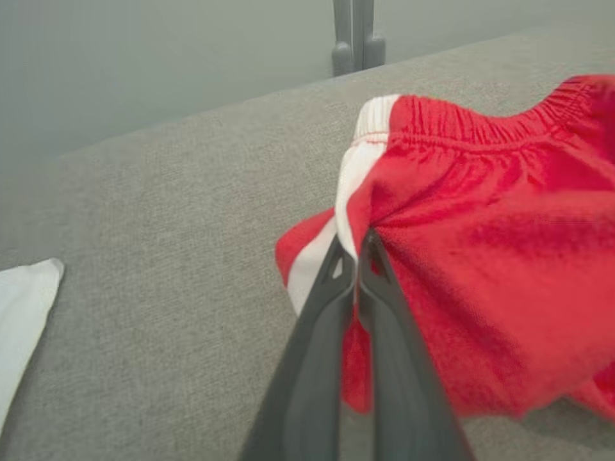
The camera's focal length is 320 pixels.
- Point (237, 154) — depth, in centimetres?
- Point (237, 154) sits about 23.8 cm away.
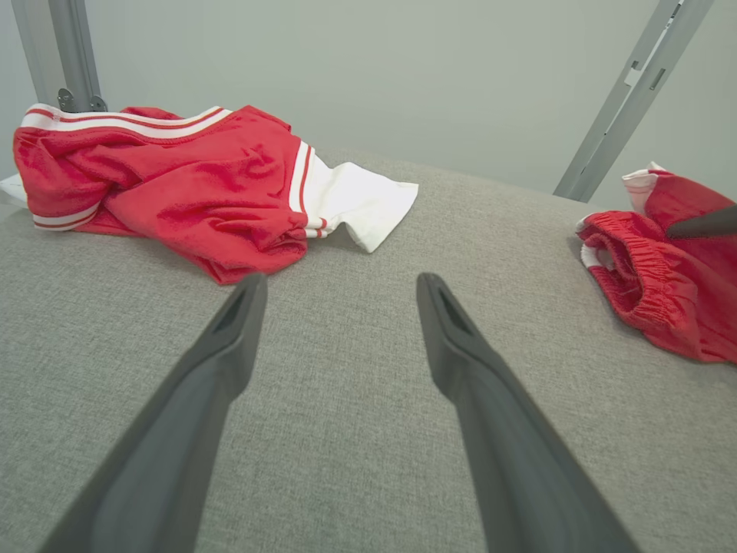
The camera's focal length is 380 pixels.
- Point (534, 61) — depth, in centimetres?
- Point (534, 61) sits about 64.0 cm away.
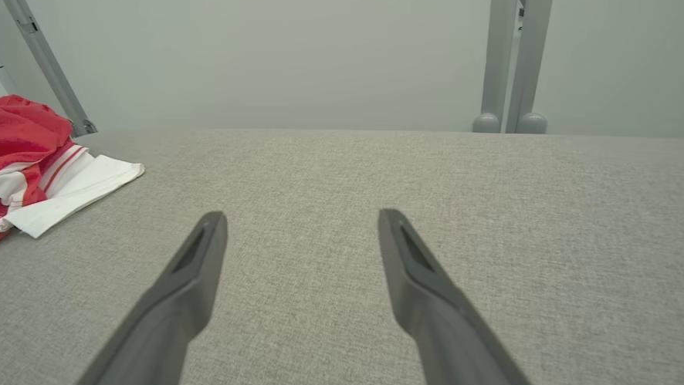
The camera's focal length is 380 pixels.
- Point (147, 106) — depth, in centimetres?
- Point (147, 106) sits about 86.5 cm away.
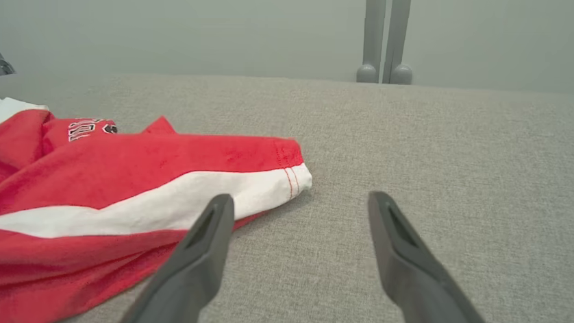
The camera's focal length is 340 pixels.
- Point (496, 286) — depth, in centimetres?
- Point (496, 286) sits about 19.6 cm away.
